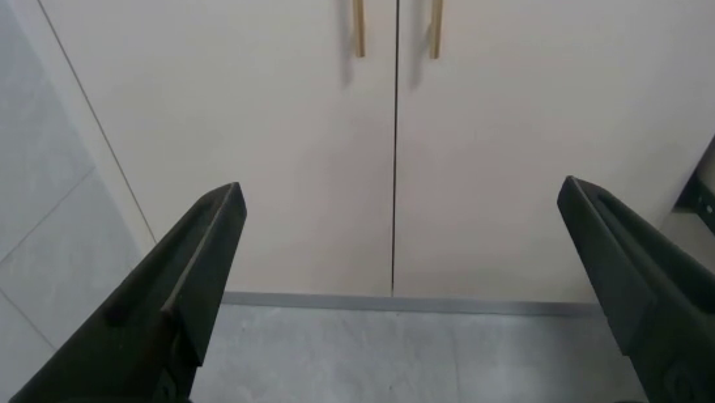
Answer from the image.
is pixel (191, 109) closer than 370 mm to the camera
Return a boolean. False
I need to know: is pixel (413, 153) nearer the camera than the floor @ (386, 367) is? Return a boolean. True
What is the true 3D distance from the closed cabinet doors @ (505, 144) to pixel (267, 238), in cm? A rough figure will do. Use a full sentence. As the crow flies, the closed cabinet doors @ (505, 144) to pixel (267, 238) is 39 cm.
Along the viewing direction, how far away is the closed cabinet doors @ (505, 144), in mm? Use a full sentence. The range from the camera to the closed cabinet doors @ (505, 144) is 546 mm.
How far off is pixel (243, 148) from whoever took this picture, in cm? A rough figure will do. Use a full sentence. The depth of pixel (243, 148) is 58 cm.
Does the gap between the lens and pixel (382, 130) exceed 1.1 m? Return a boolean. False
